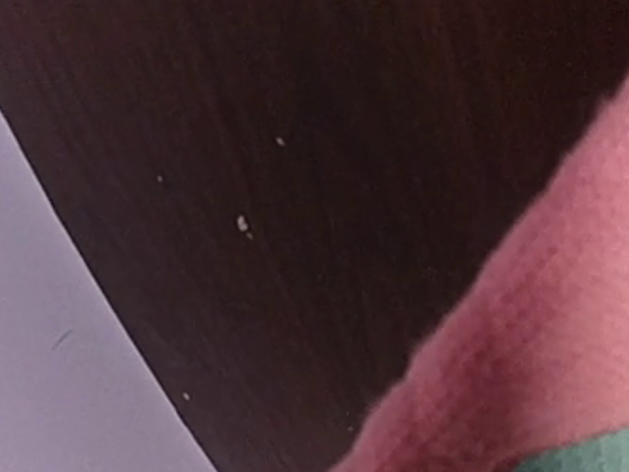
does the spot at pixel (86, 281) sit further than 31in away from the lens
No
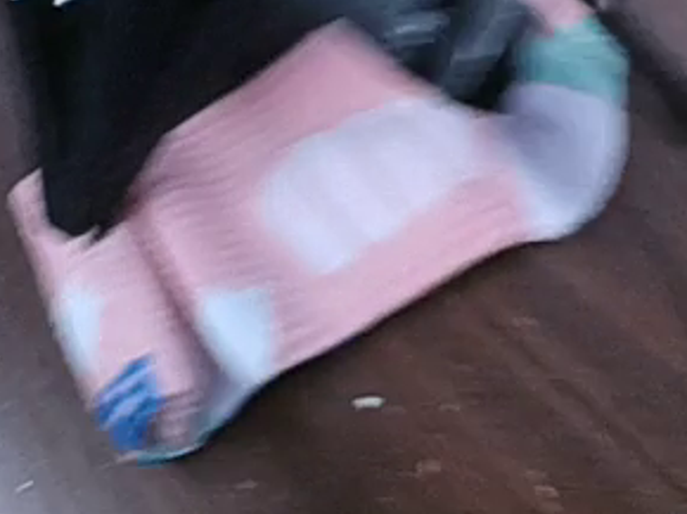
does the spot at pixel (10, 233) sit further than 4in away from the lens
Yes
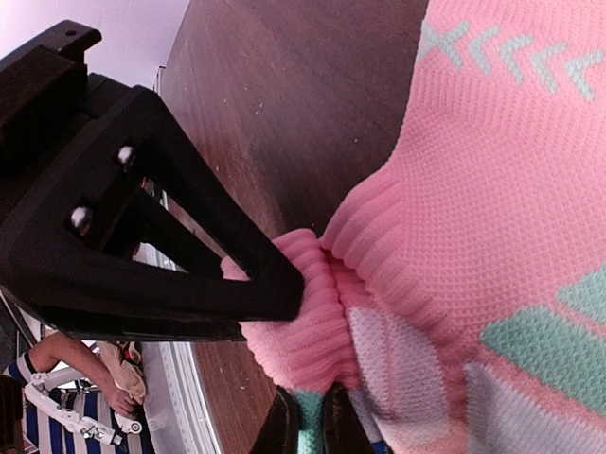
does the spot at pixel (480, 23) sit further than 4in away from the lens
No
